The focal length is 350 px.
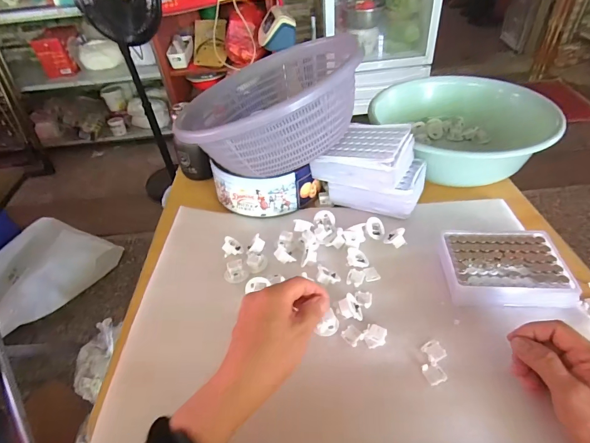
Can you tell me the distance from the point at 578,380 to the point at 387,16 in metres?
2.110

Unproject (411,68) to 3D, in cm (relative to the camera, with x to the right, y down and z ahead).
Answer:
(69.6, -90.8, 209.8)

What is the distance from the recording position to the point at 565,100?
2.256 meters

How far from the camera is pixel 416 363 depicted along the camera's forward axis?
14.54 inches

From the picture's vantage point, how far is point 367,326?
0.402 meters

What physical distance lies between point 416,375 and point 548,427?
0.114m

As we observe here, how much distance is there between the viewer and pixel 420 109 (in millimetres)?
680

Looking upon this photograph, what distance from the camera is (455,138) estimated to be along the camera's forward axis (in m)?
0.712

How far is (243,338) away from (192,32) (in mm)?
2357

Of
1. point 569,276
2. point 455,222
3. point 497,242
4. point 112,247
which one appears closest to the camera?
point 569,276

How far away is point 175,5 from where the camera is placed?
1.664 m

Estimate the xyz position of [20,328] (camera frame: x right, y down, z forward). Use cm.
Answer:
(-91.1, 35.3, 117.7)

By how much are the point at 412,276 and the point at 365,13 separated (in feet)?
6.316

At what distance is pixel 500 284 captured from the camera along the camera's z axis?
40.0 cm

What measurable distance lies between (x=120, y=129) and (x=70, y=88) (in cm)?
35.1

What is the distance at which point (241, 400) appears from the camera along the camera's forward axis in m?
0.262

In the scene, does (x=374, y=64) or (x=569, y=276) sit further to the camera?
(x=374, y=64)

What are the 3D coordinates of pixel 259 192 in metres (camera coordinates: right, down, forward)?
(-0.054, -0.043, 0.535)

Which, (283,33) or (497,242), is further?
(283,33)

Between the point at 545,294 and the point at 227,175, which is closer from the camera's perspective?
the point at 545,294

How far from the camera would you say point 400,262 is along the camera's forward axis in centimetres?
47.1

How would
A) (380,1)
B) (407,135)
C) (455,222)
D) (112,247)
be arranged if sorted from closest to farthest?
(407,135) → (455,222) → (112,247) → (380,1)

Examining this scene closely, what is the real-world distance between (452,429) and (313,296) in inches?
6.93
